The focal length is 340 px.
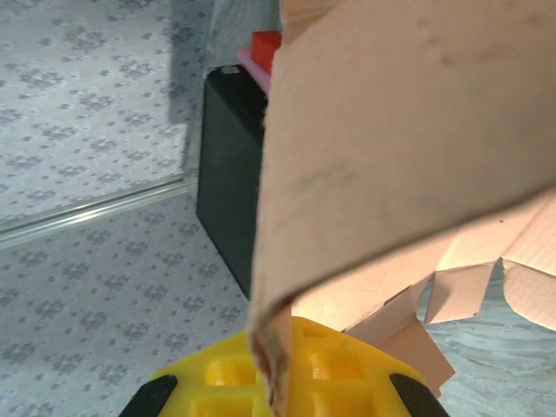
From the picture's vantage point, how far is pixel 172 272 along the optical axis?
31.06 inches

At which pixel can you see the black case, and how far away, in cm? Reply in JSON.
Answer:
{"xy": [228, 182], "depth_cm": 45.4}

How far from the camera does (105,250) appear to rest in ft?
2.511

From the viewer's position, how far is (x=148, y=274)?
77.1cm

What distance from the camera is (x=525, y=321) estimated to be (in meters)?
0.249

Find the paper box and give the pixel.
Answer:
(408,130)

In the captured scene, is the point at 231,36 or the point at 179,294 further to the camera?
the point at 179,294

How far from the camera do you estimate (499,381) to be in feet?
0.931

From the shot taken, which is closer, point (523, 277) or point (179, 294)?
point (523, 277)

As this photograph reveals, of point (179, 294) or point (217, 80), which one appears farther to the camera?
point (179, 294)

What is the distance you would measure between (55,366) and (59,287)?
0.152 m

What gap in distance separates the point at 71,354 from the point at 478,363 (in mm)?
698

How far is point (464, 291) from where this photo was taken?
194 millimetres

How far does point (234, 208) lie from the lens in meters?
0.466

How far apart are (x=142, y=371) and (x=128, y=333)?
0.082 meters

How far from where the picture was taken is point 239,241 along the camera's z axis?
19.30 inches

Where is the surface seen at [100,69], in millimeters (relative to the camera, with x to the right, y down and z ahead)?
(-269, -209, 505)

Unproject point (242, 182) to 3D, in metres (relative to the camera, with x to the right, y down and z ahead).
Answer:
(-0.045, -0.032, 0.418)

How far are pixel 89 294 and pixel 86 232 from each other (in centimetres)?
14.4
